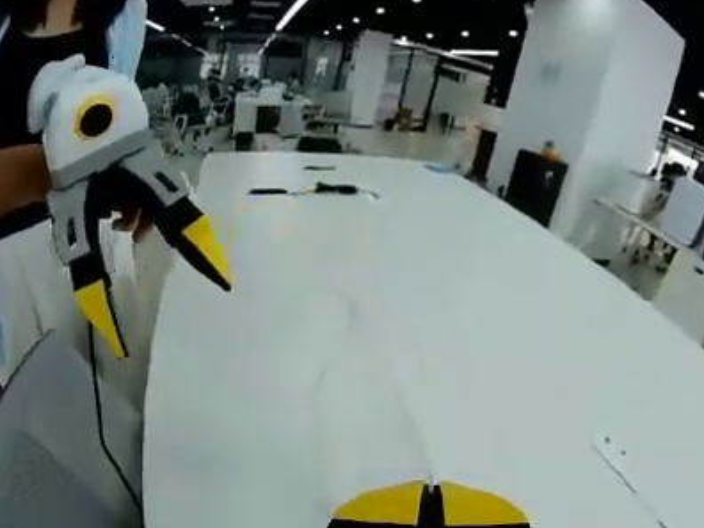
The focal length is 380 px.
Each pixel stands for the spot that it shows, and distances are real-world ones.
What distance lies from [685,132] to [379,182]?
6.432 meters

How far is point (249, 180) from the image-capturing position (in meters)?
1.217

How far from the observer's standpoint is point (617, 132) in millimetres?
2563

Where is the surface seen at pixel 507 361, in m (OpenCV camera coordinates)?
(0.253, 0.160, 0.571)

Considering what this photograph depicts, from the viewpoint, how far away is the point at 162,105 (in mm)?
5737

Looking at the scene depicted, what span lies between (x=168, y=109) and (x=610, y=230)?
6757mm

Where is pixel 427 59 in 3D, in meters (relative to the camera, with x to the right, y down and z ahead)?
(1.210, -3.823, 6.227)

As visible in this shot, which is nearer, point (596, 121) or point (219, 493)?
point (219, 493)

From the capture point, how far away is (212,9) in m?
6.046

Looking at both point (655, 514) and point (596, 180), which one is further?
point (596, 180)

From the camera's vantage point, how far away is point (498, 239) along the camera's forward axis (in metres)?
1.070

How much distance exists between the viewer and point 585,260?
1051 millimetres

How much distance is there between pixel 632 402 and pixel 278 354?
1.963 ft

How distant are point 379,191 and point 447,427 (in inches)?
37.78

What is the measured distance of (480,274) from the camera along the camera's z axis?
838 mm

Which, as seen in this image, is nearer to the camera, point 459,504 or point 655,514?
point 459,504

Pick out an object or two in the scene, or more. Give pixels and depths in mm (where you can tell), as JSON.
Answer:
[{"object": "white table", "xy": [536, 360], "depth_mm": 583}, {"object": "clear zip bag", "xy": [393, 422]}]

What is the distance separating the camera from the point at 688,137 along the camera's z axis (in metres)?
4.262
